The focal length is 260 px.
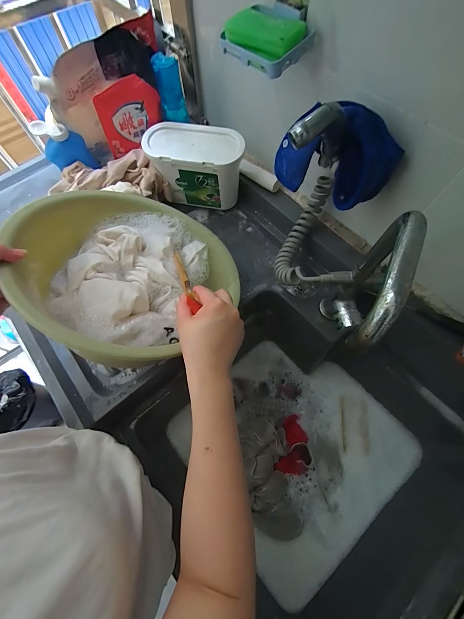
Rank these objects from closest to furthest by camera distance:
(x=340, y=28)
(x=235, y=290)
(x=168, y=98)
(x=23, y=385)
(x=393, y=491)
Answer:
(x=235, y=290) → (x=168, y=98) → (x=393, y=491) → (x=23, y=385) → (x=340, y=28)

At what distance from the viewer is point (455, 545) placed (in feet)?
1.454

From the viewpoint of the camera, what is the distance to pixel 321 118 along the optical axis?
0.990 feet

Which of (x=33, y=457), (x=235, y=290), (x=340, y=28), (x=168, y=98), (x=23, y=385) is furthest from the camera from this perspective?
(x=340, y=28)

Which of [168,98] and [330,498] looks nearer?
[168,98]

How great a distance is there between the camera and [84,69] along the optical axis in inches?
18.61

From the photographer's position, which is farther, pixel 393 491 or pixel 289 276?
pixel 393 491

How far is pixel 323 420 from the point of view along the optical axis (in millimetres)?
649

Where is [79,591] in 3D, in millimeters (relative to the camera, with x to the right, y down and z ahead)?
(-116, 215, 196)

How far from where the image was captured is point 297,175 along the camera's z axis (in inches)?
16.56

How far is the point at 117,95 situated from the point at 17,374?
1049 mm

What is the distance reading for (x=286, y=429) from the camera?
2.134ft

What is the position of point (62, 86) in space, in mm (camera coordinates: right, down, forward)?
(-305, -401, 464)

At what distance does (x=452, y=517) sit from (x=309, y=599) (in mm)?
322

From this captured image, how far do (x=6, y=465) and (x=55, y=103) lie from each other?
0.599 m

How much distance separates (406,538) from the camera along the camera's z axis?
49.4cm

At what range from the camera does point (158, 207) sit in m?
0.524

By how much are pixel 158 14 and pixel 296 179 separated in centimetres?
54.6

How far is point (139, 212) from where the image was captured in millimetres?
520

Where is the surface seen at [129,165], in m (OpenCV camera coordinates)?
(-0.223, -0.312, 0.559)

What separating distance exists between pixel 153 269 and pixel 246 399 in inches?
16.33

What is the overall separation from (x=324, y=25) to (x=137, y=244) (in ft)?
5.029
